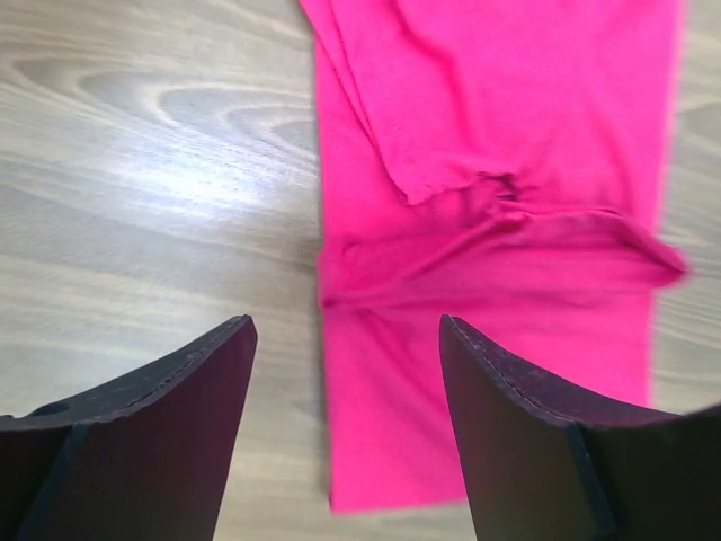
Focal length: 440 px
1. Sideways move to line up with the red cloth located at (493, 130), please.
8 centimeters right
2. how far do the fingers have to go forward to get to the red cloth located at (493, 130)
Around 13 centimeters
